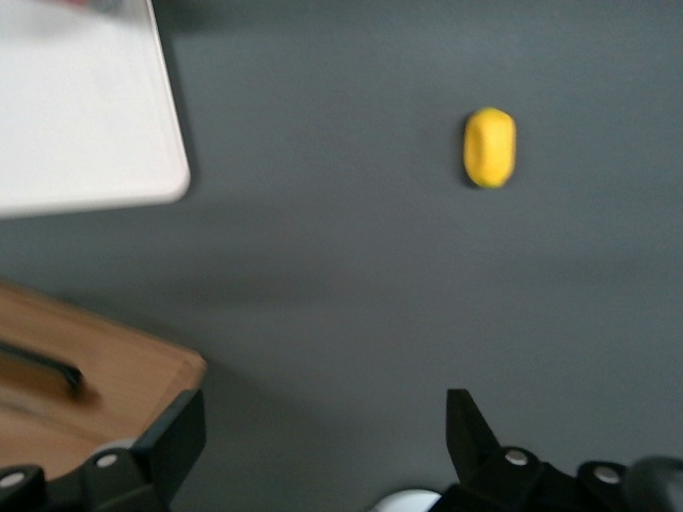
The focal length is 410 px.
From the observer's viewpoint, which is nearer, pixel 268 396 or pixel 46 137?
pixel 46 137

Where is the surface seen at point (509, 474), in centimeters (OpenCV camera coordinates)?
(3.5, 4.7, 8.8)

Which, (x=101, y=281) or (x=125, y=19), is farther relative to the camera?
(x=101, y=281)

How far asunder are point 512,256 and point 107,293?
51.0cm

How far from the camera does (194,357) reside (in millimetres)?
545

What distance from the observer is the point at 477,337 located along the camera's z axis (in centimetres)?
54.7

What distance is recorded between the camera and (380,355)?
1.825ft

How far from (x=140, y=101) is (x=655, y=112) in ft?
1.81

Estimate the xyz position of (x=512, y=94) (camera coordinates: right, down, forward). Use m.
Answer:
(0.176, -0.172, 0.433)

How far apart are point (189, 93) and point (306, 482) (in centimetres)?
58.2

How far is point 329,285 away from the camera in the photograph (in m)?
0.52

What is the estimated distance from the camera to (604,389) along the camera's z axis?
1.916 feet

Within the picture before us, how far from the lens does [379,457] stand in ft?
2.06

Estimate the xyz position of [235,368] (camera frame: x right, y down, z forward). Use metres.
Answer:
(-0.153, 0.154, 0.563)

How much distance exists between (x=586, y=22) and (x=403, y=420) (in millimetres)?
536

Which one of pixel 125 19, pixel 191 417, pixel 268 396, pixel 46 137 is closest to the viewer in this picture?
pixel 191 417

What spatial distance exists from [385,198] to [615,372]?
416 millimetres

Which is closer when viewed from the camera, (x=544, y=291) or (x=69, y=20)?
(x=69, y=20)

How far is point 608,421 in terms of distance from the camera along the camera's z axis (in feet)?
1.99

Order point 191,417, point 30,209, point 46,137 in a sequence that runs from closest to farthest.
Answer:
point 191,417
point 46,137
point 30,209

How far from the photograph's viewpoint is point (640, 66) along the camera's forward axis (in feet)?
1.39

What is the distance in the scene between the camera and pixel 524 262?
507 millimetres

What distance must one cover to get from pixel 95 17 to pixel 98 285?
0.30 m
